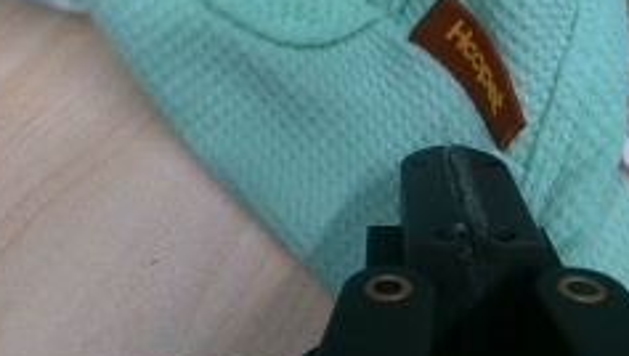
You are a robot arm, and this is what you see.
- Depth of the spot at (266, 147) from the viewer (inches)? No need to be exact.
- 4 inches
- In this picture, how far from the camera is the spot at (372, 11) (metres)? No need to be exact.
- 0.10 metres
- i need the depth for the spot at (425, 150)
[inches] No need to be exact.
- 4 inches
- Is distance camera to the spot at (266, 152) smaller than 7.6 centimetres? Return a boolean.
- false
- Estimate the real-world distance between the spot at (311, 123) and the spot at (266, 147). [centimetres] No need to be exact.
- 1 centimetre
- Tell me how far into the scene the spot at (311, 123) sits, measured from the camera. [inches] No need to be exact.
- 4 inches
